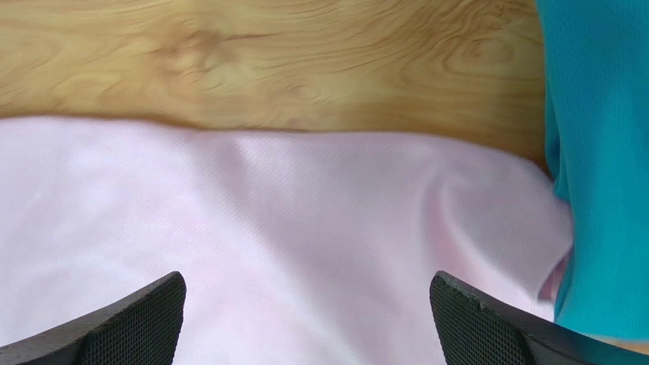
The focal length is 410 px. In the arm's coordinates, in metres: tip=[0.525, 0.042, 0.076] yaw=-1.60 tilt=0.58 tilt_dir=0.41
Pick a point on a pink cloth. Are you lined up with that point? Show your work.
Pink cloth: at (306, 225)
Going straight down, the gripper lands at: (340, 222)
Offset right in the picture ≈ -0.016 m
Offset up in the picture ≈ -0.003 m
Picture right, in the arm's axes = (cos(yaw), sin(yaw)) = (cos(-1.60), sin(-1.60)) = (-0.029, -1.000)
Picture up, in the arm's axes = (-sin(yaw), cos(yaw)) = (1.000, -0.029)
Move = offset right × picture right + offset up × picture up = -0.016 × (-0.029, -1.000) + (-0.003) × (1.000, -0.029) = (-0.003, 0.016) m
New position = tip + move = (0.525, 0.042) + (-0.003, 0.016) = (0.522, 0.058) m
Length of the move = √((-0.003)² + 0.016²) = 0.016 m
Lined up (within 0.02 m)? 0.016 < 0.02, so yes
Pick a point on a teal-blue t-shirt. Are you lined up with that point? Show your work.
Teal-blue t-shirt: at (632, 44)
Going straight down, the gripper lands at: (340, 222)
Offset right in the picture ≈ 0.091 m
Offset up in the picture ≈ 0.075 m
Picture right, in the arm's axes = (cos(yaw), sin(yaw)) = (cos(-1.60), sin(-1.60)) = (-0.029, -1.000)
Picture up, in the arm's axes = (-sin(yaw), cos(yaw)) = (1.000, -0.029)
Move = offset right × picture right + offset up × picture up = 0.091 × (-0.029, -1.000) + 0.075 × (1.000, -0.029) = (0.072, -0.093) m
New position = tip + move = (0.525, 0.042) + (0.072, -0.093) = (0.597, -0.051) m
Length of the move = √(0.072² + (-0.093)²) = 0.118 m
Lined up (within 0.02 m)? 0.118 ≥ 0.02, so no
